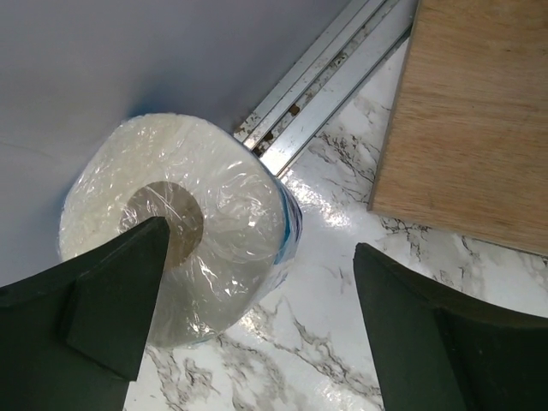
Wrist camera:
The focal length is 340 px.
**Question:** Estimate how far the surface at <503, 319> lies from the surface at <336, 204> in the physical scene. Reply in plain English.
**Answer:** The distance is about 7.4 in.

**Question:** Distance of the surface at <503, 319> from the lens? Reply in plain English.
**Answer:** Depth: 2.6 in.

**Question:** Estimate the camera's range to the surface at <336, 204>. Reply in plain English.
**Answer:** The surface at <336, 204> sits about 9.9 in away.

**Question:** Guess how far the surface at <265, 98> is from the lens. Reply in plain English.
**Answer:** Around 11.2 in.

